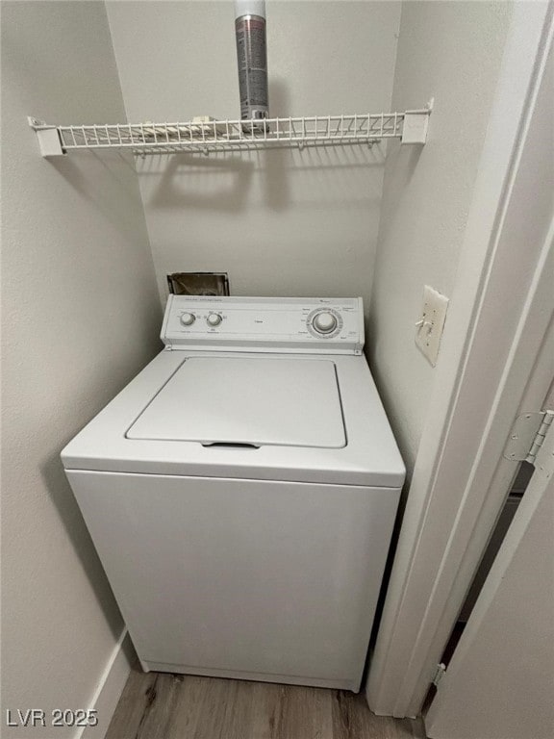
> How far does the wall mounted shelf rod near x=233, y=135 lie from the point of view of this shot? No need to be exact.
99 cm
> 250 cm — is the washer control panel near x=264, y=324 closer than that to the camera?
yes
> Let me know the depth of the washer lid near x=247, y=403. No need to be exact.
98 cm
